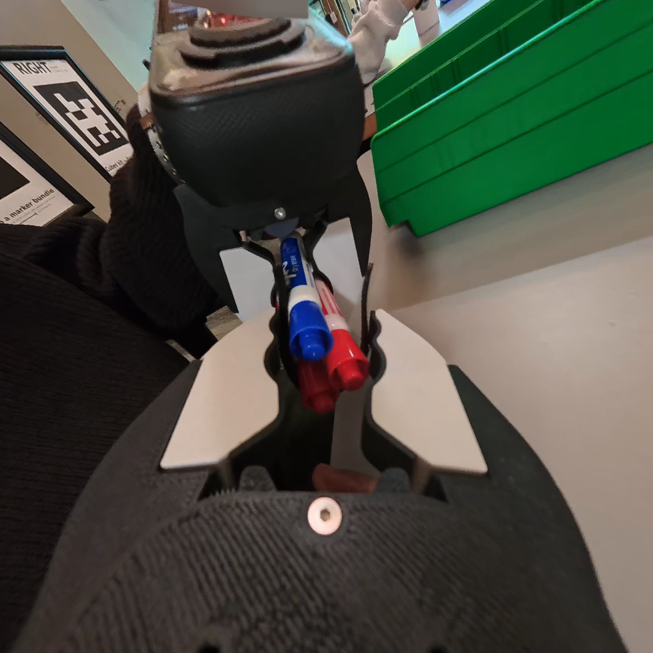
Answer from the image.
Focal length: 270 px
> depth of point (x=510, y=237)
about 210 mm
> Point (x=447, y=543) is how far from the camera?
about 47 mm
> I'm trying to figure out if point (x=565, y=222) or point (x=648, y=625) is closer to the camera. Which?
point (x=648, y=625)
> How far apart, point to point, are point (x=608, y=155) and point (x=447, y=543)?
about 289 mm
